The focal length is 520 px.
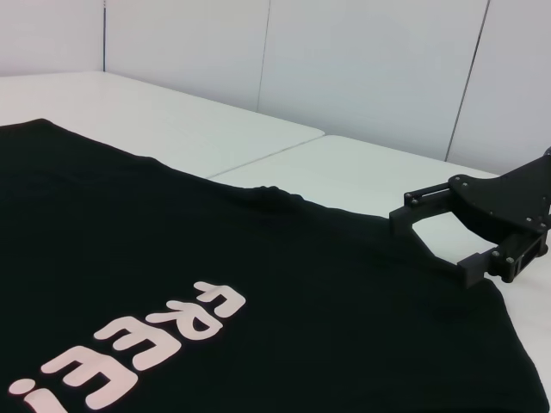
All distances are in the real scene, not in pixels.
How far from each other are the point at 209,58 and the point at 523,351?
82.9cm

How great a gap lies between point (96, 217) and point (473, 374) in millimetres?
349

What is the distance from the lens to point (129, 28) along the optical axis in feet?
3.622

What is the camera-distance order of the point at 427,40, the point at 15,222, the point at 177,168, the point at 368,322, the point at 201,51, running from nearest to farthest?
the point at 368,322 → the point at 15,222 → the point at 177,168 → the point at 427,40 → the point at 201,51

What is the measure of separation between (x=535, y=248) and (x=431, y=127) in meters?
0.505

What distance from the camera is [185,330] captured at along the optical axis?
0.361 meters

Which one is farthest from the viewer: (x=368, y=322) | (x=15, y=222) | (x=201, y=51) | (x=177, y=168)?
(x=201, y=51)

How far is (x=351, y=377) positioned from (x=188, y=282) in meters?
0.150

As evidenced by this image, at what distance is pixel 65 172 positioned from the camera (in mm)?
591

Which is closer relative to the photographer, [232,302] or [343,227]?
[232,302]

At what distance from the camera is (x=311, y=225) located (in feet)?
1.791

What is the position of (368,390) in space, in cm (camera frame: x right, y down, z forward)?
(6.1, 11.2, 32.7)

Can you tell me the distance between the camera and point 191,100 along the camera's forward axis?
1.041 metres

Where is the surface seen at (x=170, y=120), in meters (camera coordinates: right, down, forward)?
(-0.165, -0.151, 0.880)

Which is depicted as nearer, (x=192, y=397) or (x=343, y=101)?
(x=192, y=397)

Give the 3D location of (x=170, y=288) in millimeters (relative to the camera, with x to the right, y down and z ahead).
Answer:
(-76, 61, 405)

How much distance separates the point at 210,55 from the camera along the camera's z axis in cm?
104.0

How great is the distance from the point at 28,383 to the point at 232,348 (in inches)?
4.82

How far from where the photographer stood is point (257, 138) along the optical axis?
848 millimetres

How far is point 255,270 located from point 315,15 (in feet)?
2.018

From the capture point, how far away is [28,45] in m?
1.027

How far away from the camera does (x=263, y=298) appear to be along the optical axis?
41.0cm

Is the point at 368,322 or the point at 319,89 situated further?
the point at 319,89
